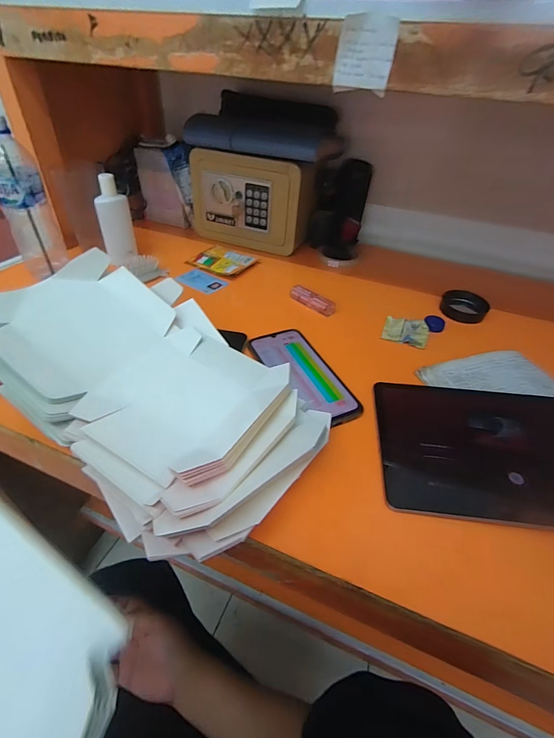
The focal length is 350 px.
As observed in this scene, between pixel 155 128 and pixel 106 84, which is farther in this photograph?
pixel 155 128

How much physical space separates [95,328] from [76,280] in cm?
6.7

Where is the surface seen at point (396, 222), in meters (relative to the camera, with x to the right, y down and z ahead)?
(0.263, -0.325, 0.781)

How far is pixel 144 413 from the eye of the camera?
35.0 centimetres

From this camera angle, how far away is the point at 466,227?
756mm

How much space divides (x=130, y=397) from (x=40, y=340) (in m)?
0.113

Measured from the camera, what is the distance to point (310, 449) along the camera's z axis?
0.305 metres

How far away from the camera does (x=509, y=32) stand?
313 mm

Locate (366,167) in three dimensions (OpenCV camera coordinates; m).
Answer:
(0.170, -0.384, 0.671)

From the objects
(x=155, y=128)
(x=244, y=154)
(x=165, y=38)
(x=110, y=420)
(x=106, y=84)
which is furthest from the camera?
(x=155, y=128)

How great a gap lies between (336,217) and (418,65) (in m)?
0.374

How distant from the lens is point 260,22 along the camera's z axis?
0.371m

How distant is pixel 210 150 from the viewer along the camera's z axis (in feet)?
2.111

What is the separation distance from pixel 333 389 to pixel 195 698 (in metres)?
0.359

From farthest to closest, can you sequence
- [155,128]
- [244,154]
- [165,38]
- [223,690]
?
[155,128] → [244,154] → [165,38] → [223,690]

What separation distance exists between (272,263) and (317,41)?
35.5 cm

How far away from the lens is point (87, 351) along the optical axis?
1.281 feet

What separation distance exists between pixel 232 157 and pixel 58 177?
298 millimetres

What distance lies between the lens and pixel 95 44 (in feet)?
1.455

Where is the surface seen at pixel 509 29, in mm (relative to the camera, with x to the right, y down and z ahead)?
(205, -300, 312)

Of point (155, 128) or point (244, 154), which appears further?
point (155, 128)

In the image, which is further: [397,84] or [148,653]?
[148,653]

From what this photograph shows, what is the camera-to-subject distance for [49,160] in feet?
1.933
